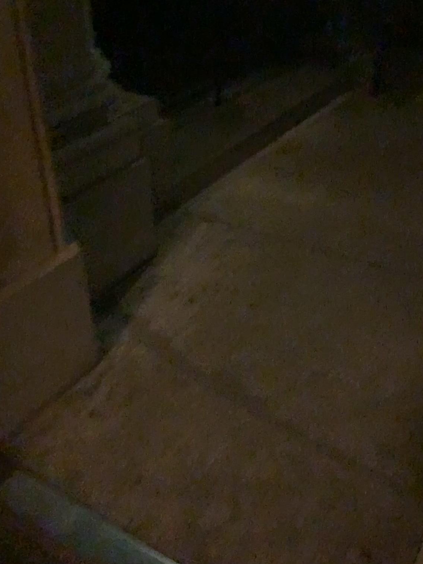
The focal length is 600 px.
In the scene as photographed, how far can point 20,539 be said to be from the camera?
1.54 metres

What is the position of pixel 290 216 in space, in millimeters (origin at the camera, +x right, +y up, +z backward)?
(404, 336, -3073)

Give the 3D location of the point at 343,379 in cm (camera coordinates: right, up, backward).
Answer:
(46, -34, -207)

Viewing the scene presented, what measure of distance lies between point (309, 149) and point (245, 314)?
1.86 metres

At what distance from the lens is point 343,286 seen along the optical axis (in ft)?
8.34

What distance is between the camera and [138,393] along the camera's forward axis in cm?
202

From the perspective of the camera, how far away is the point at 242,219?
10.0 feet

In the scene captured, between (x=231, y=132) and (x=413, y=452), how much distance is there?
2.50m

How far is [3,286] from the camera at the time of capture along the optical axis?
1662mm

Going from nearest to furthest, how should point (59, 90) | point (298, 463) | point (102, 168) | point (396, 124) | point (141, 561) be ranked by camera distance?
point (141, 561)
point (298, 463)
point (59, 90)
point (102, 168)
point (396, 124)

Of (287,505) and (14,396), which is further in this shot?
(14,396)

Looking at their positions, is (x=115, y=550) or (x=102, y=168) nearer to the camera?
(x=115, y=550)

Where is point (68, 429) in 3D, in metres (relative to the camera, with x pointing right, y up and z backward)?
(-0.45, -0.46, -1.88)

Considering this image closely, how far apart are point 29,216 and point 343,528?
1204 mm

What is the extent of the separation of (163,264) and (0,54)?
4.47 ft

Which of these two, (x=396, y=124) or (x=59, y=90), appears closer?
(x=59, y=90)

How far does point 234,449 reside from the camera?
181 centimetres

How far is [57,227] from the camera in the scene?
71.6 inches

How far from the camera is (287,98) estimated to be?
172 inches

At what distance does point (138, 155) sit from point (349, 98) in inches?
108

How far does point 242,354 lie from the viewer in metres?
2.19

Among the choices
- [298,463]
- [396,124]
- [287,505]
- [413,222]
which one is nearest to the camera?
[287,505]

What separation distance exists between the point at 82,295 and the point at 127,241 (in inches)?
24.3
